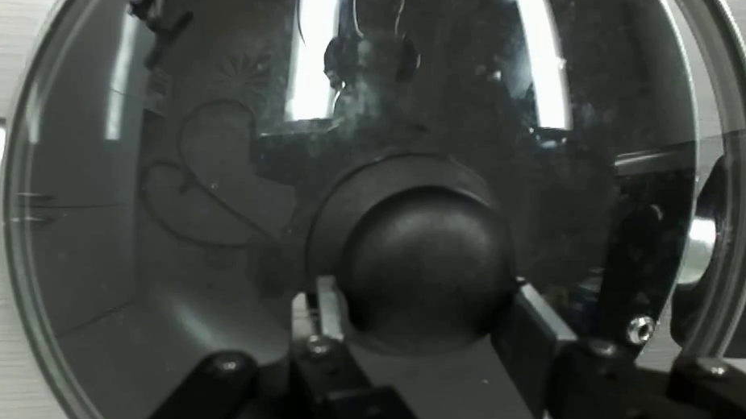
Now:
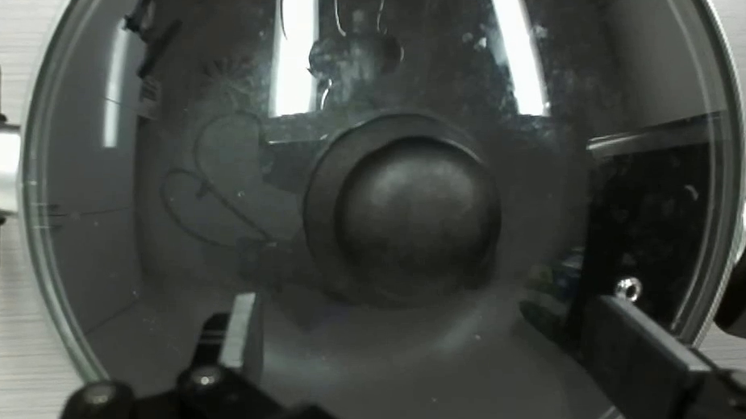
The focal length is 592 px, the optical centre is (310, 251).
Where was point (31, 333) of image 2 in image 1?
out of view
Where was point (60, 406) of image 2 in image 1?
[27, 393]
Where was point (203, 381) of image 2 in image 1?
on the gripper
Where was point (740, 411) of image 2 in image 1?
on the gripper
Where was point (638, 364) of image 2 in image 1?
on the gripper
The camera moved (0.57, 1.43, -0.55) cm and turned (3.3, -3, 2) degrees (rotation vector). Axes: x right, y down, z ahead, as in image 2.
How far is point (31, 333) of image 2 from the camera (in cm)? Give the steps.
Same point in image 1: out of view, so can't triangulate
Depth ≈ 32.0 cm
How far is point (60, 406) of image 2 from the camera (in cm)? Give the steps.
Same point in image 1: (27, 393)
Lens distortion: small
Without the rotation = (27, 393) rotated by (-3.3, 3, -2) degrees = (66, 435)
Shift in y = 435 - 406 = 29 px
Pixels from centre = 435 - 251 = 184 px
Depth = (focal length * move down - pixels from centre * move ahead) / shift = (592 * 1.43 - 184 * (-0.55)) / 29 = (846.56 - (-101.2)) / 29 = 947.76 / 29 = 32.7 cm
